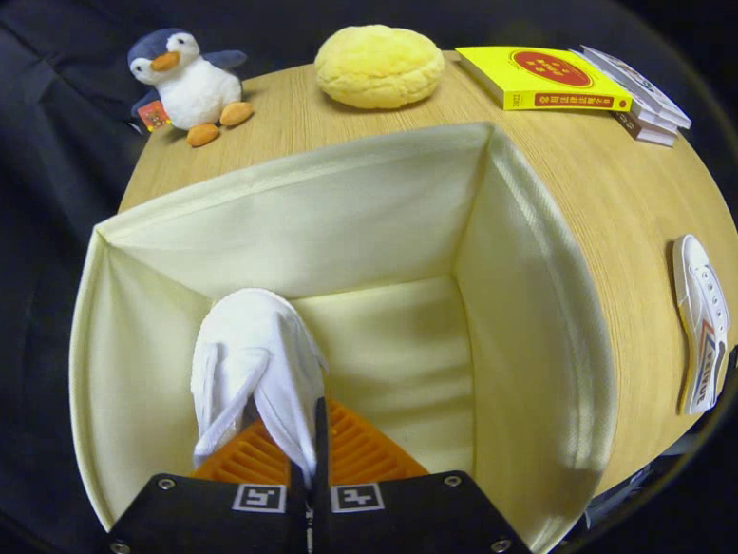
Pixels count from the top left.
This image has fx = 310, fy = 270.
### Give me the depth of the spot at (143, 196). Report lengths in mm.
roughly 360 millimetres

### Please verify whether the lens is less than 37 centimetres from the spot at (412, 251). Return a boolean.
true

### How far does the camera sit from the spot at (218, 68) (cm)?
roughly 28.8 centimetres

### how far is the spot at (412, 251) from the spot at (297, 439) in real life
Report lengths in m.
roughly 0.148 metres

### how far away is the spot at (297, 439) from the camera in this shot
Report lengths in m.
roughly 0.097 metres

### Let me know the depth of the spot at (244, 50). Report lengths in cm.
roughly 43.2 centimetres

